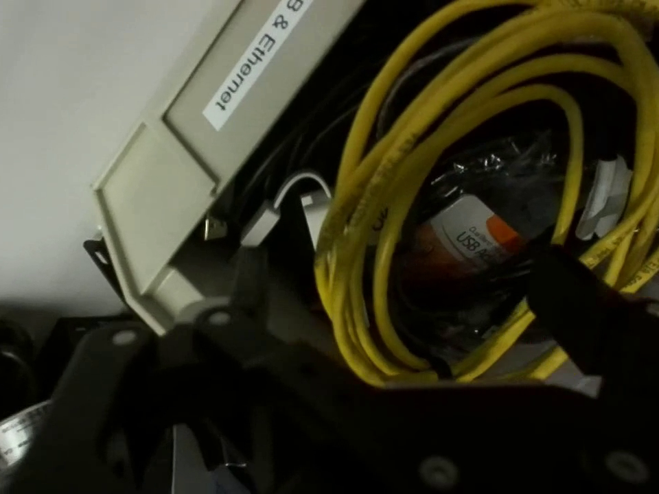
Question: How distant is pixel <60, 417> from pixel <265, 476> in metres? Round it. Reply in plain English.
Answer: Just about 0.04 m.

Question: Tell me the distance from the viewpoint to pixel <378, 417>. I need it in metres. Round it. Reply in plain English.
Answer: I'd say 0.08 m.

Question: How long would a straight line from pixel <604, 454> to pixel <565, 268> be in metres? Round it. Reply in plain English.
Answer: I get 0.08 m.

Question: farther from camera: pixel <108, 354> or pixel <604, 454>? Reply in plain English.
Answer: The farther one is pixel <108, 354>.

Question: Let me check the distance from pixel <83, 417> to pixel <378, 417>. I need it in metres. Round it. Reply in plain English.
Answer: Straight line: 0.05 m.

Question: What's the range from the camera to pixel <60, 417> in metres? Round it. Reply in plain English.
Answer: The camera is 0.08 m from pixel <60, 417>.

Question: Compared with pixel <265, 476>, is pixel <565, 268> closer to the camera?
Answer: No.

Question: So how far away from us is pixel <83, 417> in this picture in metres? Round it. Reply in plain English.
Answer: Its depth is about 0.08 m.

